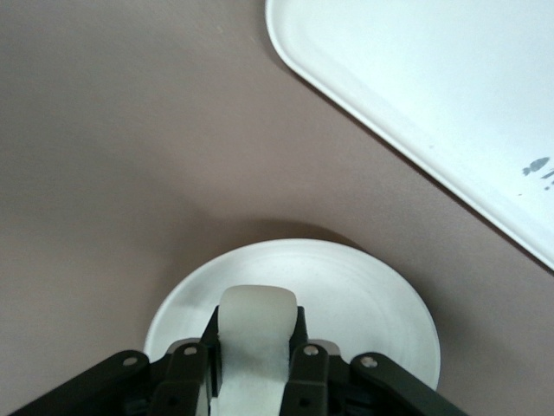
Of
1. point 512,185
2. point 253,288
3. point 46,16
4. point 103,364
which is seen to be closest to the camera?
point 103,364

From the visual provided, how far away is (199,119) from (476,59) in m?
0.164

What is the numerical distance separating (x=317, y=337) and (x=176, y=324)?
0.290ft

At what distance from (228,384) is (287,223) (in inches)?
4.55

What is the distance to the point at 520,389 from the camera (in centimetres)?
25.7

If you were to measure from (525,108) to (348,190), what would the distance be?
0.375 ft

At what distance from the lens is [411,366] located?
21.4 cm

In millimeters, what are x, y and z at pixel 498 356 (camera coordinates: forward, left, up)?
(250, -164, -109)

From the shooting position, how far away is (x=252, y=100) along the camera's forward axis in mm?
200

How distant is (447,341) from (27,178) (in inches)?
12.16

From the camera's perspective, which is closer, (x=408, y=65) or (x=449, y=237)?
(x=408, y=65)

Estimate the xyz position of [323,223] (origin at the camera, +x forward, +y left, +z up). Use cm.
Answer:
(22.1, -2.9, -0.8)

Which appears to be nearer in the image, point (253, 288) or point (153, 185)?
point (253, 288)

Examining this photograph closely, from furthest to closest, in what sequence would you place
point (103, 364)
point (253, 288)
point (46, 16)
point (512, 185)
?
point (512, 185)
point (46, 16)
point (253, 288)
point (103, 364)

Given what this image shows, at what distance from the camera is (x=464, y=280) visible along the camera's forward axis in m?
0.233

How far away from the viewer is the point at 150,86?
19.7 cm

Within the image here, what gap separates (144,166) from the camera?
0.210 m

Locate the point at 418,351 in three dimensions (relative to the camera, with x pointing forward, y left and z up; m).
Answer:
(0.211, -0.088, -0.088)

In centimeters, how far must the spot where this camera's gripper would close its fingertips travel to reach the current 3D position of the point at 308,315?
5.3

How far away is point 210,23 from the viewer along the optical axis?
0.618 feet

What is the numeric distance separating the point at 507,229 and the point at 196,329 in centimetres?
21.1

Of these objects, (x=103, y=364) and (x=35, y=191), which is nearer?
(x=103, y=364)

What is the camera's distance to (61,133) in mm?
204

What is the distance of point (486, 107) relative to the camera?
19.8 centimetres

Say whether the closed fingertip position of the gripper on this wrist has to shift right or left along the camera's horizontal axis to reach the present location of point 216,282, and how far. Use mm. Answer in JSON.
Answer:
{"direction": "left", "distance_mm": 27}

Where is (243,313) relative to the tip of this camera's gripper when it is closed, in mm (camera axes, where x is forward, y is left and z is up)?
(-41, 3, 25)

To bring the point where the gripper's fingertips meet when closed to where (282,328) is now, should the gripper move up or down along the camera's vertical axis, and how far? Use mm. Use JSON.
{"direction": "up", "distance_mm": 19}
